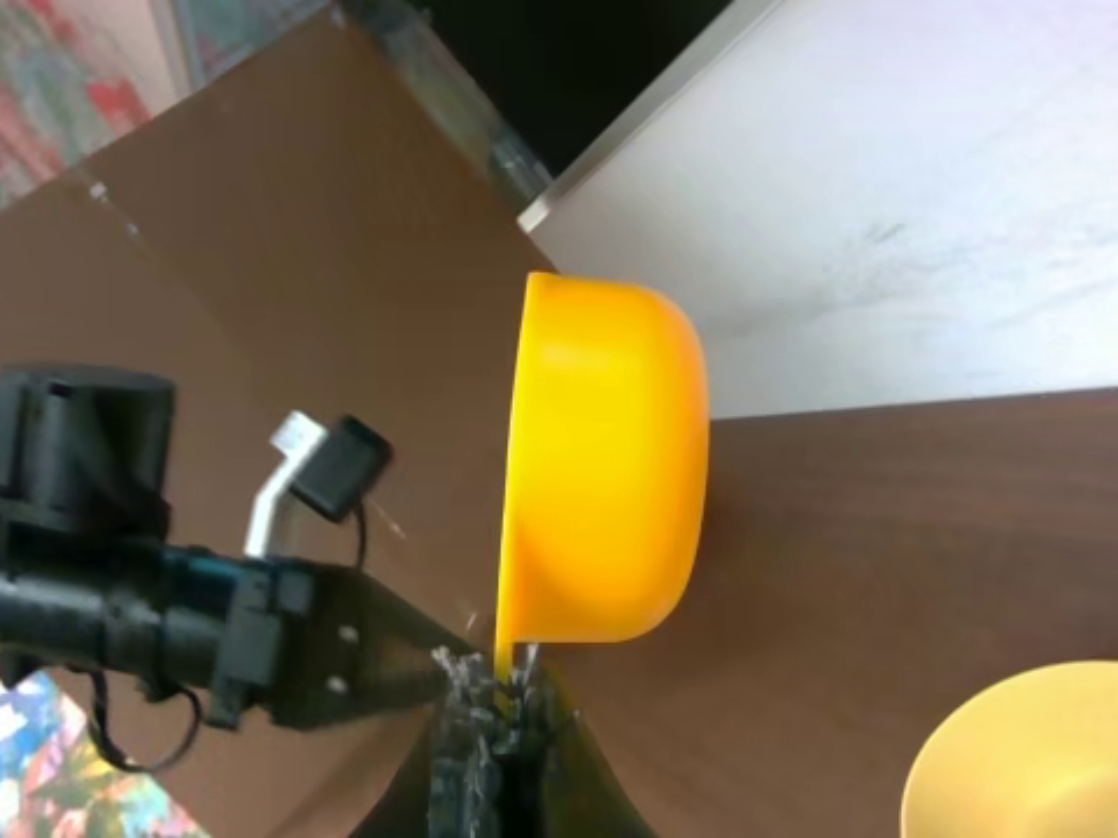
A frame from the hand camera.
The overall length of the yellow scoop seen at [609, 427] works out to 0.054 m.
The z-distance from the camera to the yellow scoop seen at [609, 427] is 0.104 m.
